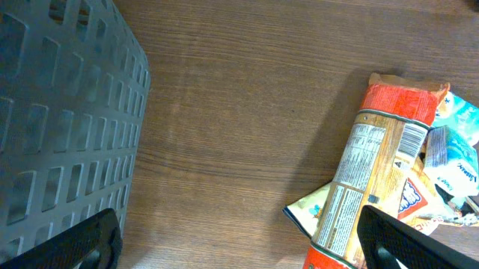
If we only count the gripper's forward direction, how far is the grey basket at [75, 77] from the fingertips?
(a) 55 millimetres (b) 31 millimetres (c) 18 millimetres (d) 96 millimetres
d
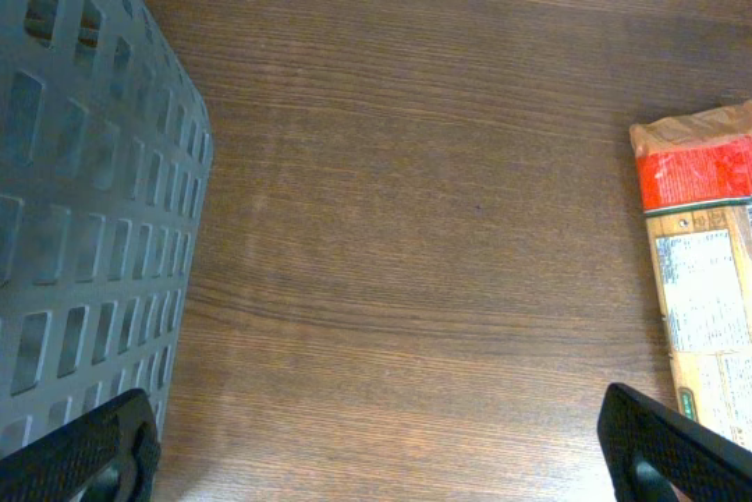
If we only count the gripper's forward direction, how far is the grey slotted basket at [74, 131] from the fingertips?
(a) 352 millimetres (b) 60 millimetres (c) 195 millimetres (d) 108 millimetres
d
